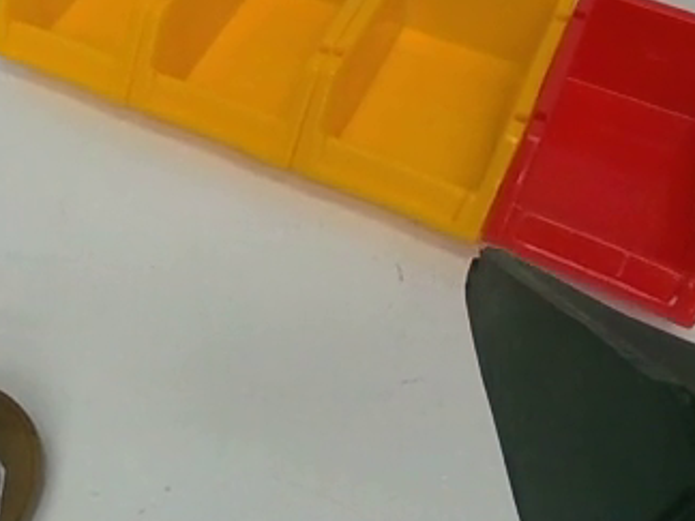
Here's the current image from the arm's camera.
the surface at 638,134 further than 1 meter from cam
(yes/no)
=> No
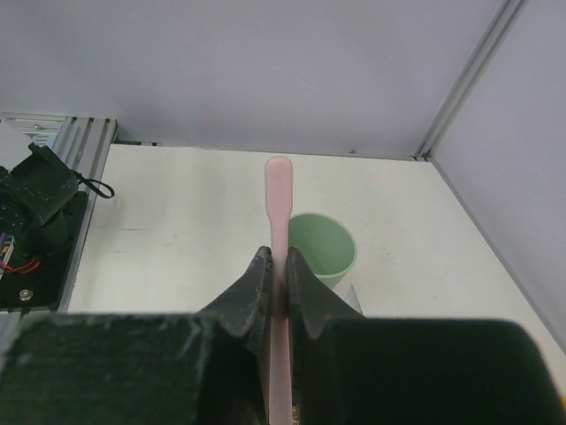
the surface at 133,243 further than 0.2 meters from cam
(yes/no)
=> Yes
